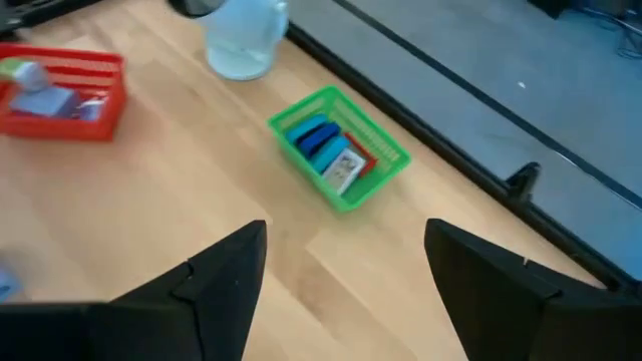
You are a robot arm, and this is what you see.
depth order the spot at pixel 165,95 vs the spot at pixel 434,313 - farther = the spot at pixel 165,95
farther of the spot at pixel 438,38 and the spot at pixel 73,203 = the spot at pixel 438,38
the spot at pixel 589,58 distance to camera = 2121 millimeters
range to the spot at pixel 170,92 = 471 millimeters
